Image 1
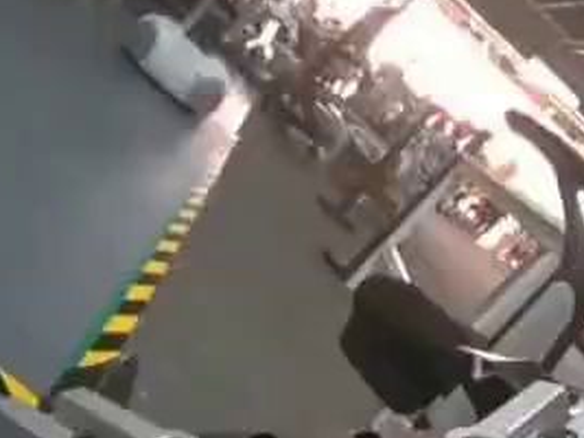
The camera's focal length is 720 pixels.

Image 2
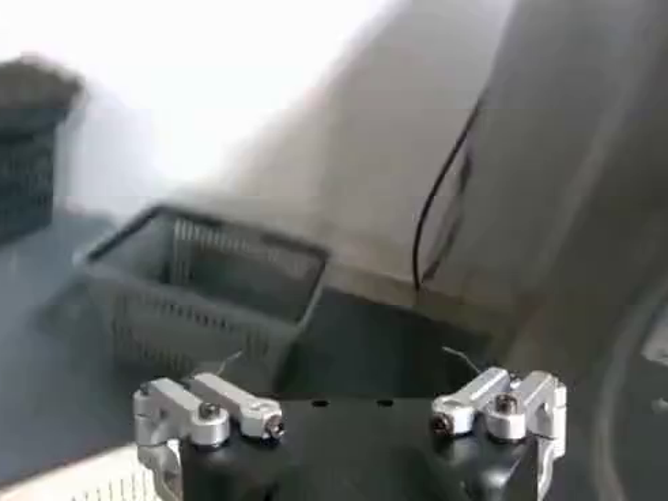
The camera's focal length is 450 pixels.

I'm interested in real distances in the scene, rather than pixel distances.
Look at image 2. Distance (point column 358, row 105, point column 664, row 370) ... 91 cm
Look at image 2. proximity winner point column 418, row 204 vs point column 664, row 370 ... point column 664, row 370
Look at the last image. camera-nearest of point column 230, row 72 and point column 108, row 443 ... point column 108, row 443
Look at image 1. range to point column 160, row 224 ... 202 cm
